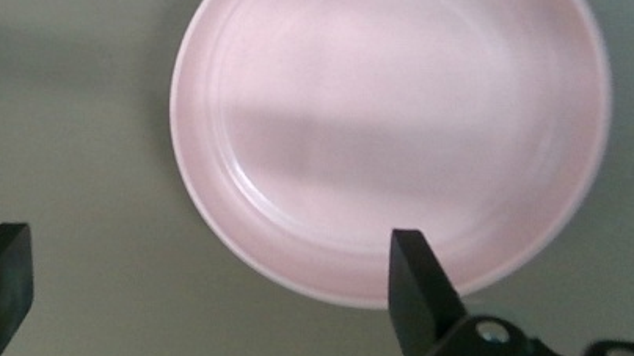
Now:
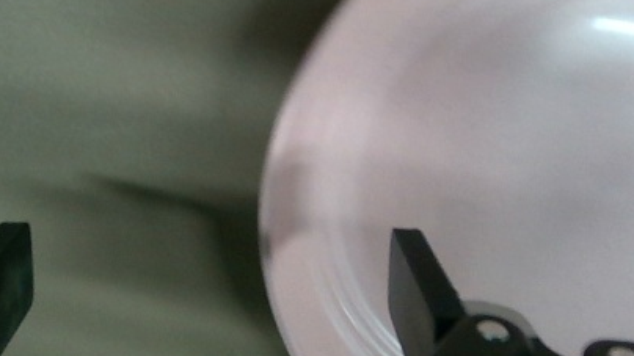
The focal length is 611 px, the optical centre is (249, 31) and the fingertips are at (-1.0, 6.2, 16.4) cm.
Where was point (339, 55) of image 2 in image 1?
[204, 41]
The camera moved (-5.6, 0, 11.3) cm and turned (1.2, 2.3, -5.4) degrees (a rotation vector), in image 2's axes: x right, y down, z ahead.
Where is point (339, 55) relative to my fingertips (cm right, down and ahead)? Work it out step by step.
Same point in image 1: (204, 41)
Lens distortion: small
Corrected for the turn = (204, 41) rotated by (-1.2, -2.3, 5.4) degrees = (178, 48)
Parallax in x = 178 − 339 = -161 px
Pixels from centre = 178 − 249 = -71 px
Depth = (focal length × move right − pixels from centre × move ahead) ÷ parallax = (611 × (-5.6) − (-71) × 11.3) ÷ (-161) = (-3421.6 − (-802.3)) ÷ (-161) = -2619.3 ÷ (-161) = 16.3 cm
Right of the camera = (x − centre x) × depth ÷ focal length = (339 − 249) × 16.3 ÷ 611 = 2.4 cm
Down from the camera = (y − centre y) × depth ÷ focal length = (55 − 31) × 16.3 ÷ 611 = 0.6 cm
From the fingertips = (right, down, depth) − fingertips = (2.4, 0.6, 16.3) − (-1.0, 6.2, 16.4) = (3.4, -5.6, -0.1) cm
Between the fingers? no
